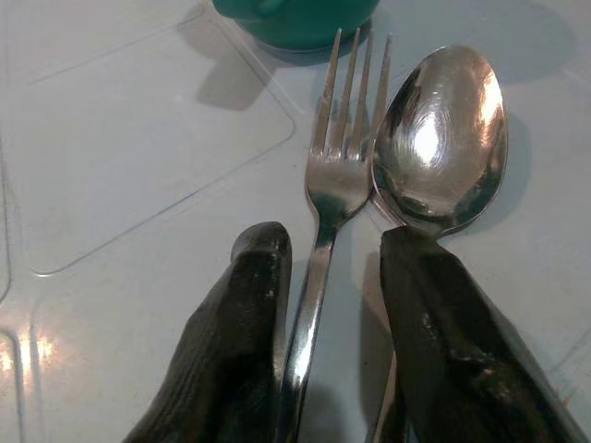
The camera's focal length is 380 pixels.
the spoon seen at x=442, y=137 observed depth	118 millimetres.
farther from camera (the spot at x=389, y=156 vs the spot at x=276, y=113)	The spot at x=276, y=113.
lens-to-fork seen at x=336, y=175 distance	123 millimetres.
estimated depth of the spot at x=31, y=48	188 millimetres.
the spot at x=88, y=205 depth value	128 millimetres.
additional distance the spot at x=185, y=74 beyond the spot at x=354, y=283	61 millimetres.
